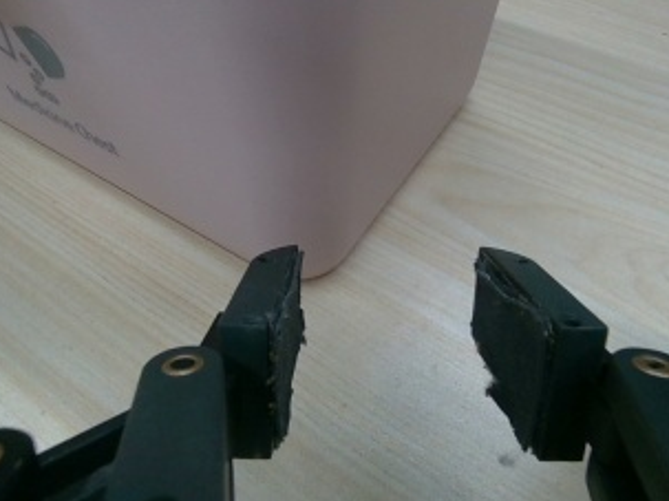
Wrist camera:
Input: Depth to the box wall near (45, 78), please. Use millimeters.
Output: 161 mm
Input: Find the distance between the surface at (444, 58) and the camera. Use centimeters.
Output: 17.2 cm
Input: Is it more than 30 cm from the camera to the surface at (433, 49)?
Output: no
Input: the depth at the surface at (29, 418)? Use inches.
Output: 5.7 in
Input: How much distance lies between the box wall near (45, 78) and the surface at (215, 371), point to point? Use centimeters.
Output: 14.4 cm
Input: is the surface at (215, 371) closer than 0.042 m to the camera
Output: no
